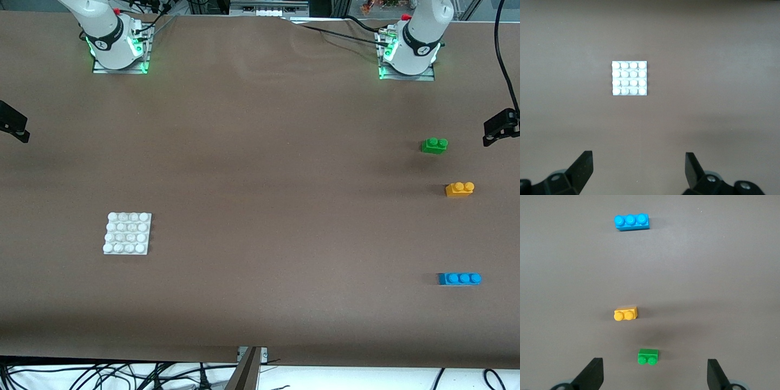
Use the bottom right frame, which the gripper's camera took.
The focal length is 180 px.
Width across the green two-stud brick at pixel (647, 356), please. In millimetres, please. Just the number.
65

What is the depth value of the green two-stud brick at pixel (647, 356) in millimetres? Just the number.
565

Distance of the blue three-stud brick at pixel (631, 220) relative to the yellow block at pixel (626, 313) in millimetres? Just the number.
270

